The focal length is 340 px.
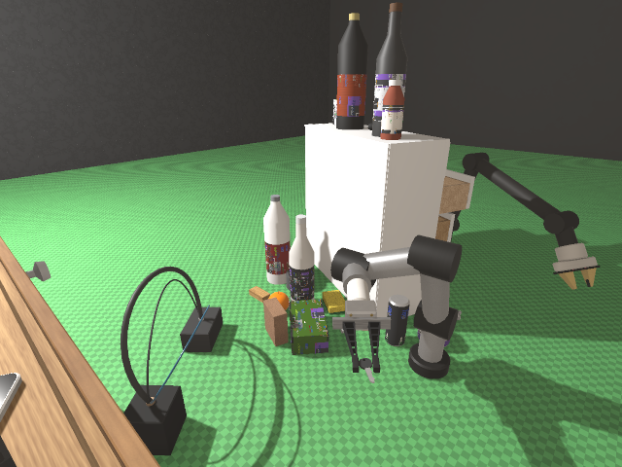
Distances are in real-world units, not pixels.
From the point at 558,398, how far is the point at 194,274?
3.695 feet

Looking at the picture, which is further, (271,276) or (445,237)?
(271,276)

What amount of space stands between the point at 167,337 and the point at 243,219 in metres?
0.926

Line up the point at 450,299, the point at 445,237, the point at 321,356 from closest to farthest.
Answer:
the point at 321,356, the point at 445,237, the point at 450,299

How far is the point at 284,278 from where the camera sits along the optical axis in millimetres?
1203

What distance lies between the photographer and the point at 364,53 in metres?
0.983

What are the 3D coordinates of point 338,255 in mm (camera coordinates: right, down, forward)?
(59, 46, 726)

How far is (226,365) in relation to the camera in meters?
0.857

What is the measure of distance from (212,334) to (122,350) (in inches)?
12.66

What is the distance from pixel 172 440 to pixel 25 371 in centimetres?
40.6

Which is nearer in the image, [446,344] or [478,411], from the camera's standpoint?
[478,411]

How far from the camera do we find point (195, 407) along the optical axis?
2.444 ft

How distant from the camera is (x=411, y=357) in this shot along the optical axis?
0.834 m

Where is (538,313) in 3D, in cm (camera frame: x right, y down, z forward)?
(69.4, 24.4, 104.4)

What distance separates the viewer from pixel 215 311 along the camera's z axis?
0.960 metres

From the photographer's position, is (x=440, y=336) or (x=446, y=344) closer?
(x=440, y=336)

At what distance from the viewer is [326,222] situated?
117.9cm

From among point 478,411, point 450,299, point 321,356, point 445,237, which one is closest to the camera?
point 478,411

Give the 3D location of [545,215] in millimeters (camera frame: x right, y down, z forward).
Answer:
(693, -53, 1011)

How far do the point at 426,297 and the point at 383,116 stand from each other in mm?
443

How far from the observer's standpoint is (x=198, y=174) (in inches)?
108.01

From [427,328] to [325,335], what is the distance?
0.820 ft

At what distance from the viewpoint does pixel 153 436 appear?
62.5 cm
